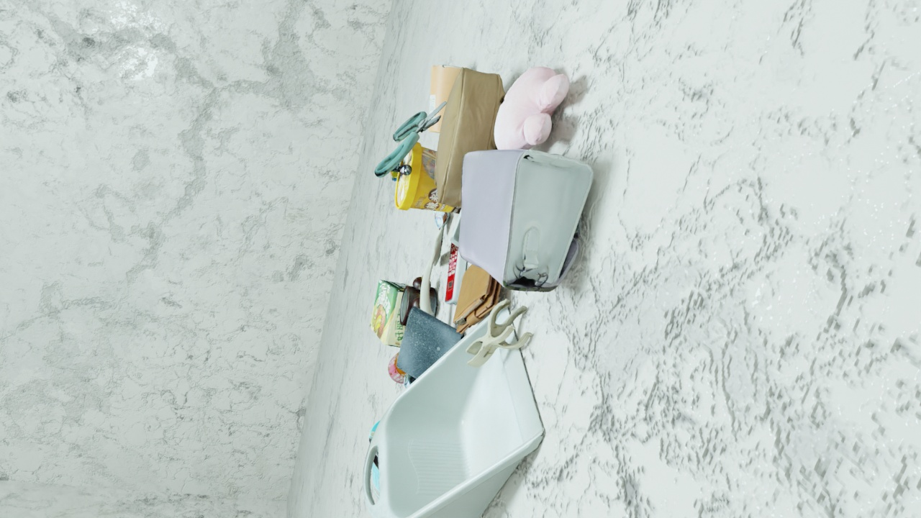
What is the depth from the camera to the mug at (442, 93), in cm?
125.4
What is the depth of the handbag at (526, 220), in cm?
75.1
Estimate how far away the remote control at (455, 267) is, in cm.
108.9
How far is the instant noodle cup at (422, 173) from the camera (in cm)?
113.6
